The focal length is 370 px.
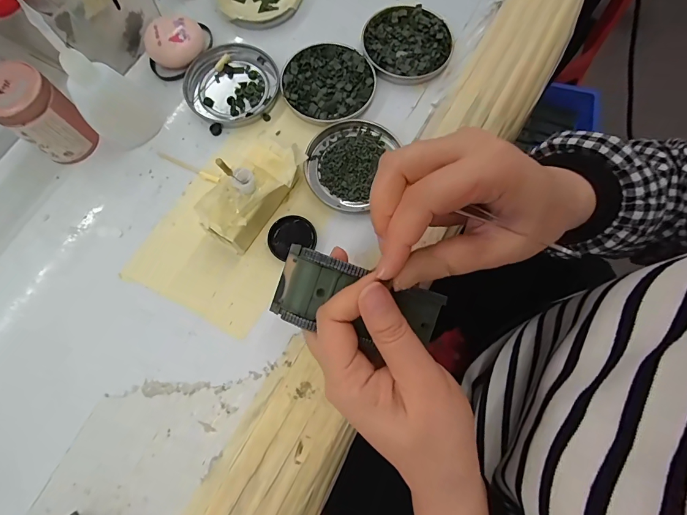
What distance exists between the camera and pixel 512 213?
0.185 meters

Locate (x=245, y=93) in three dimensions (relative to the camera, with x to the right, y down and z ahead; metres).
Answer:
(-0.084, -0.140, 0.311)

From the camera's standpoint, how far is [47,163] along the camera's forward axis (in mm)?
294

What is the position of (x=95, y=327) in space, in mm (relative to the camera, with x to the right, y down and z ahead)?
(-177, 50, 261)

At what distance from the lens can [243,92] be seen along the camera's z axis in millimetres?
310

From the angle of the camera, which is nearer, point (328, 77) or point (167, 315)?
point (167, 315)

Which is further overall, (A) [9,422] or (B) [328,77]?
(B) [328,77]

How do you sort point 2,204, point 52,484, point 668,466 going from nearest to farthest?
point 668,466 < point 52,484 < point 2,204

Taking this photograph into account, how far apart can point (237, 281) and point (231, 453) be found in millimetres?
115

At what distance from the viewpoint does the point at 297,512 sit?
0.231 m

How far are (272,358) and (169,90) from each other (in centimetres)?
24.8

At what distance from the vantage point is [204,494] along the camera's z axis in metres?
0.236

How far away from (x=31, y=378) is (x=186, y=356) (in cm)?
10.6

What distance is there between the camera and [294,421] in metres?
0.248

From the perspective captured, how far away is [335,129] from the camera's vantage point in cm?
30.4

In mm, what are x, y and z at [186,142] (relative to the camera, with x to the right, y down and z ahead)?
(-131, -96, 302)

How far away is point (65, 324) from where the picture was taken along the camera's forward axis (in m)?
0.260

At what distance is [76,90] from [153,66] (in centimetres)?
9.4

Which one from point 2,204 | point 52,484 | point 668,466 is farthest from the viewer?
point 2,204

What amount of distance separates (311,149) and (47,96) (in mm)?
188

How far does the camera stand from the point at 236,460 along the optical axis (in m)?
0.241

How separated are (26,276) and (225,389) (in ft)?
0.574
